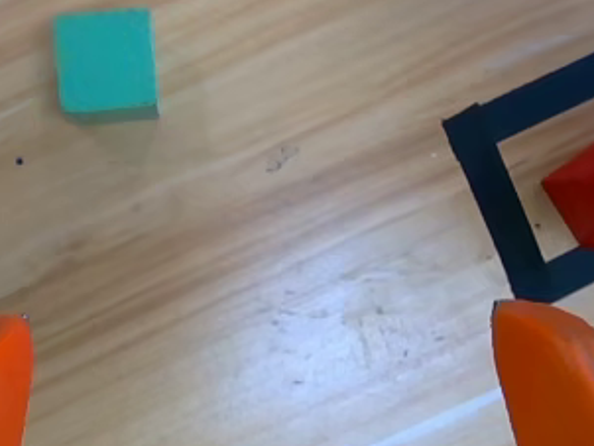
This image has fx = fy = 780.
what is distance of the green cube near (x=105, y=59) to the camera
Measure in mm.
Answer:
320 millimeters
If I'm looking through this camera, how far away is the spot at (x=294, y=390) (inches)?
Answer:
14.6 inches
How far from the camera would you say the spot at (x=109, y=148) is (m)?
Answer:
0.359 meters
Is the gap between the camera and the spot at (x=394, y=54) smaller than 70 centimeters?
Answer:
yes
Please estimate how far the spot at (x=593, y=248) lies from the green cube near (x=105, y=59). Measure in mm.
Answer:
244 millimeters
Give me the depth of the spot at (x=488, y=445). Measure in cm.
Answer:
38.5 centimeters
